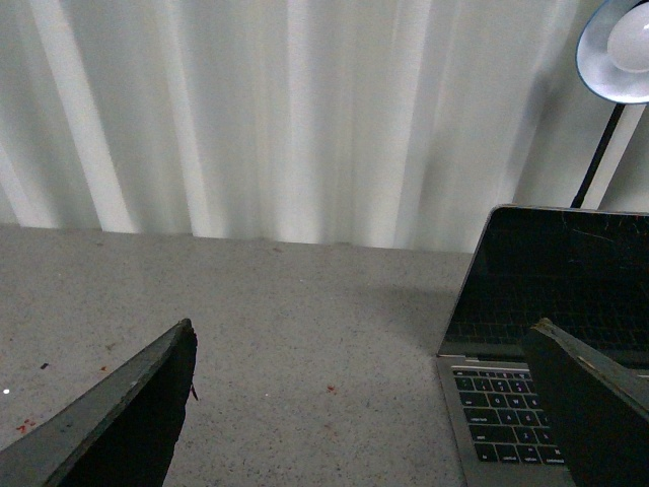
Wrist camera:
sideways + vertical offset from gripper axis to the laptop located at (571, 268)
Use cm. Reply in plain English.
Move the gripper 22 cm to the right and 13 cm down.
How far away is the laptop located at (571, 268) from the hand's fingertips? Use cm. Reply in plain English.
Roughly 34 cm.
